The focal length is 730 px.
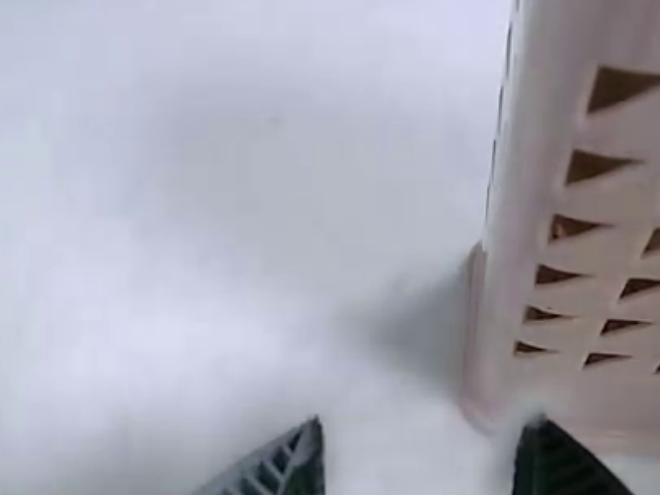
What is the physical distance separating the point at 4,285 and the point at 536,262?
182 mm

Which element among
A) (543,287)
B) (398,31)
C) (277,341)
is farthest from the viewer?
(398,31)

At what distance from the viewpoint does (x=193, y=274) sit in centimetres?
24.0

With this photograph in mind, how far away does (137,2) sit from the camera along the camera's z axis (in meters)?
0.32

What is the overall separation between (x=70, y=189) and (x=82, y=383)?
77mm

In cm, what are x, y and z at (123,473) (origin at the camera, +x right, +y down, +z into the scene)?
(-5.7, 6.2, 20.3)

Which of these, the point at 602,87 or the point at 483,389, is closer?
the point at 602,87

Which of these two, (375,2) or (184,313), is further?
(375,2)

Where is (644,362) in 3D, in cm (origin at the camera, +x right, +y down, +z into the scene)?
(6.6, 2.4, 15.1)

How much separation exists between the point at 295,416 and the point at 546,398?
7.1cm

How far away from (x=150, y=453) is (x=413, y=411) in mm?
74

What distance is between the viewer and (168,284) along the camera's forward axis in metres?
0.24

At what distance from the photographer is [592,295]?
0.13m

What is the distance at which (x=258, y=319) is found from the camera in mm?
227

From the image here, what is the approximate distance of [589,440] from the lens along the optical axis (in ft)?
0.61

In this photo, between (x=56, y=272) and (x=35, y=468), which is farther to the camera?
(x=56, y=272)

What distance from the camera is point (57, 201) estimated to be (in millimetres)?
263

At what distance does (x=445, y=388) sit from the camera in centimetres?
20.8

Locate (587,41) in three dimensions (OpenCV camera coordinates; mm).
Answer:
(31, -25, 90)

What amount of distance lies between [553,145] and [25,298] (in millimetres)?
189

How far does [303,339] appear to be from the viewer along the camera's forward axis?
0.22 m

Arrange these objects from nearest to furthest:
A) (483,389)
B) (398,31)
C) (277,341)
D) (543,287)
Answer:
(543,287) → (483,389) → (277,341) → (398,31)

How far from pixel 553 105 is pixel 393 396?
0.12 metres
